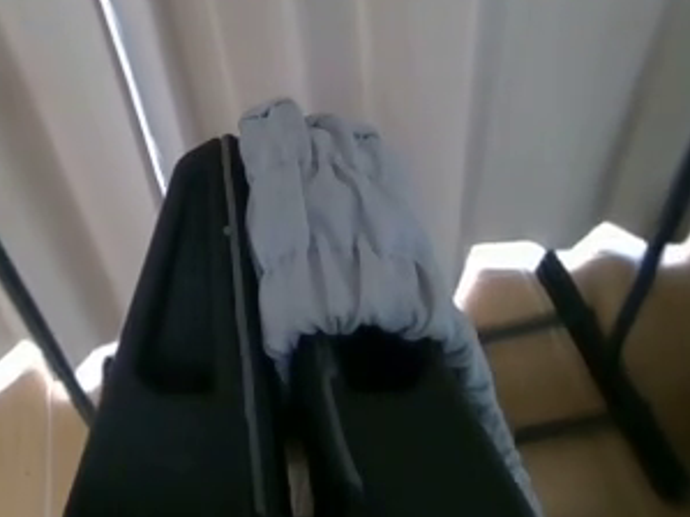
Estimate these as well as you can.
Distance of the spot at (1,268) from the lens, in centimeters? 70.0
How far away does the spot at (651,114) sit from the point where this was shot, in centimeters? 110.2
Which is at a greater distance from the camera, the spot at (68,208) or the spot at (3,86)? spot at (68,208)
